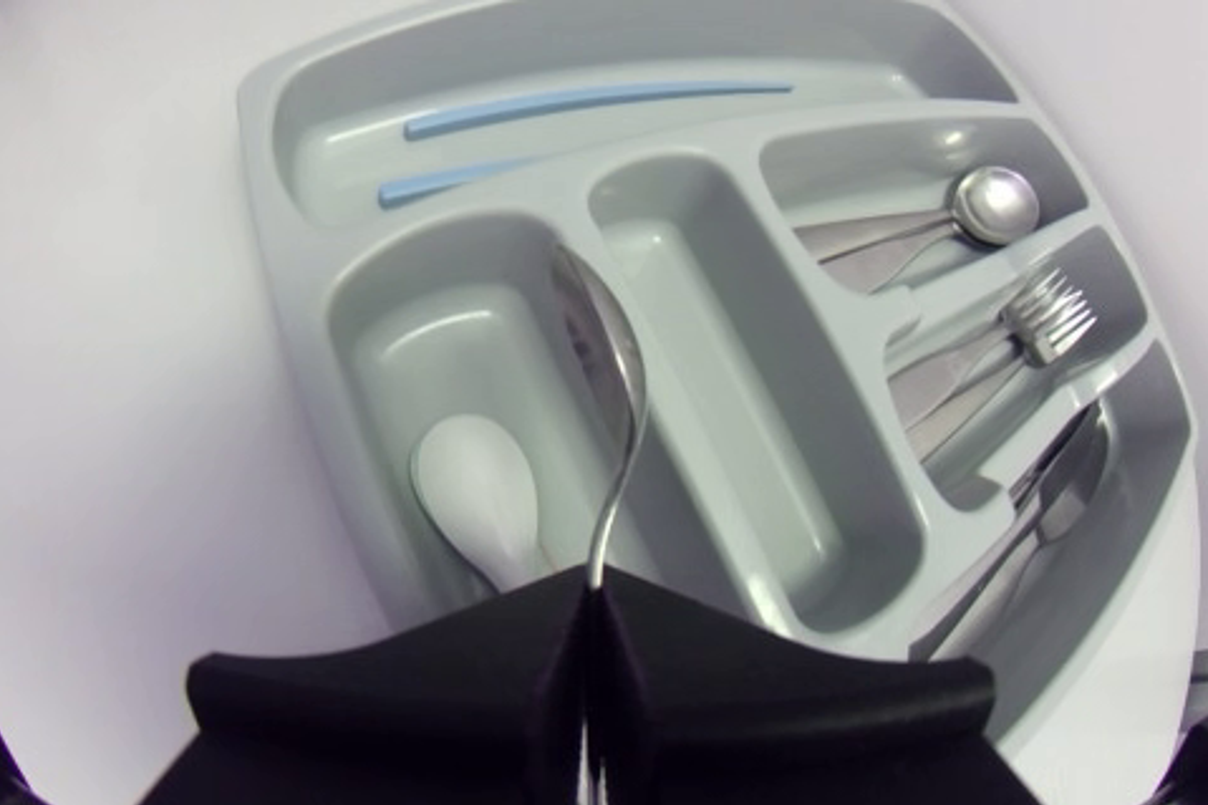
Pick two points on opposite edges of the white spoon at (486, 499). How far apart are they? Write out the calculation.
Real size ≈ 2.7 cm
Endpoints: (434, 522), (534, 480)
Apparent size = √((534 − 434)² + (522 − 480)²) = 108 px
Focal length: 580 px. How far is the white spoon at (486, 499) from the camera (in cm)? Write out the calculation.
Distance = focal length × real size / apparent size = 580 × 2.7 / 108 = 14.5 cm
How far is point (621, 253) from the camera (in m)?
0.160
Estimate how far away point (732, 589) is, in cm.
11.6
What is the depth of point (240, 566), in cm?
12.5
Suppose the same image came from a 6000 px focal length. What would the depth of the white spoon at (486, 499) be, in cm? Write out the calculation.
Distance = focal length × real size / apparent size = 6000 × 2.7 / 108 = 150.0 cm
